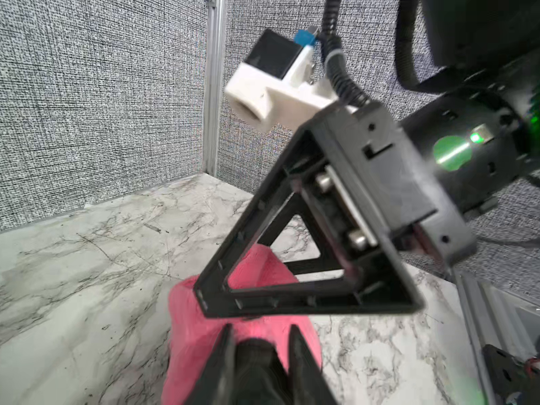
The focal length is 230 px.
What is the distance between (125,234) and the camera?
383 mm

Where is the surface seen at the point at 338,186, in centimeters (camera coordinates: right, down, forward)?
(2.3, -0.5, 7.8)

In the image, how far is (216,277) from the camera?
95mm

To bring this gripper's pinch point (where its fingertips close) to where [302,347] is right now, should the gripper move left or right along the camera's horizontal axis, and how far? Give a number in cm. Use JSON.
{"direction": "right", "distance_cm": 1.7}

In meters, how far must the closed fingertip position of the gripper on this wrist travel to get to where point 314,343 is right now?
0.048

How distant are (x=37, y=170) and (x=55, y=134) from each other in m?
0.071

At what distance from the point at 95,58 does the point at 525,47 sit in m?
0.585

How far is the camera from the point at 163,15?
0.504m

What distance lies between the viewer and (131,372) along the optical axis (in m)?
0.222

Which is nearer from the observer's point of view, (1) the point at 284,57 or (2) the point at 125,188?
(1) the point at 284,57

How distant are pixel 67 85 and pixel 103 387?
47.1 cm

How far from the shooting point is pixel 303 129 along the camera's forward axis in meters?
0.081

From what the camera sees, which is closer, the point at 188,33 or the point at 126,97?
the point at 126,97

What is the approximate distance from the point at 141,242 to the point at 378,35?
0.592 metres

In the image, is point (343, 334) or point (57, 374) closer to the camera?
point (57, 374)

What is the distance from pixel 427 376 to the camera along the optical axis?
0.294m

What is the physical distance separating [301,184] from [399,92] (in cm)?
51.9

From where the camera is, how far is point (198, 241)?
16.34 inches

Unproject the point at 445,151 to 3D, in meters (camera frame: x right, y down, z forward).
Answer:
(0.074, -0.020, 0.101)

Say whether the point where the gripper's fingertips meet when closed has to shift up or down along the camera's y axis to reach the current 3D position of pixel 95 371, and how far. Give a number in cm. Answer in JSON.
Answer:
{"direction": "down", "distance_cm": 10.7}

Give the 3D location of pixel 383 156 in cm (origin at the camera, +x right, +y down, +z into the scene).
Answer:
(3.9, -1.5, 8.1)

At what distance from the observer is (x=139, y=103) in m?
0.522

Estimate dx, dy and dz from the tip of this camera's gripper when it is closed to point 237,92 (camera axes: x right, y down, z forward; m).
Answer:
(-0.013, -0.109, 0.032)

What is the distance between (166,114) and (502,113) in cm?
64.6

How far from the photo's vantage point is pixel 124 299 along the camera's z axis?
0.283 m

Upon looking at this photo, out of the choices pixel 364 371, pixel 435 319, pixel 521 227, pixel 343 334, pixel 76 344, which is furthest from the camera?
pixel 521 227

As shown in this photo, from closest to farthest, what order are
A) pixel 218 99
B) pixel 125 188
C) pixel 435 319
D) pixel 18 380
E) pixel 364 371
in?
1. pixel 18 380
2. pixel 364 371
3. pixel 435 319
4. pixel 125 188
5. pixel 218 99
